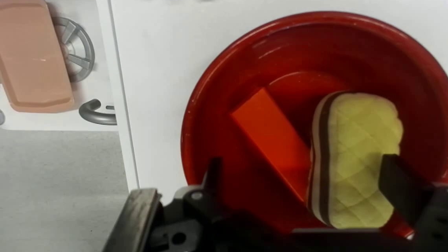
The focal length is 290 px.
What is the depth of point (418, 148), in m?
0.175
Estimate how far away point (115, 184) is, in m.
1.238
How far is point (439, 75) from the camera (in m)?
0.153
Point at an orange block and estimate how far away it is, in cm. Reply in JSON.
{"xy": [261, 119], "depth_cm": 19.5}
